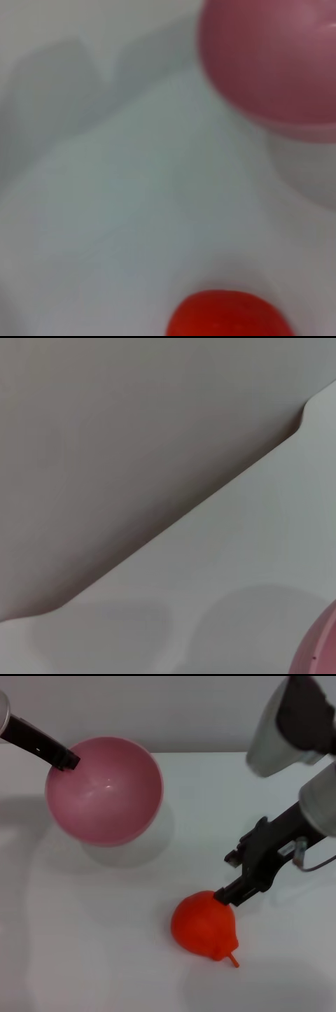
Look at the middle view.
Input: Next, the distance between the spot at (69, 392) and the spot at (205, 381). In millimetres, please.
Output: Approximately 125mm
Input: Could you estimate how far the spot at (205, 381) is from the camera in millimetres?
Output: Approximately 339mm
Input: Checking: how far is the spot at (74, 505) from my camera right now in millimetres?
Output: Approximately 324mm
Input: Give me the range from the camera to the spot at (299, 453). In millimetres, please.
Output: Approximately 439mm
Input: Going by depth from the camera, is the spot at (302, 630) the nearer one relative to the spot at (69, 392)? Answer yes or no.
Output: No
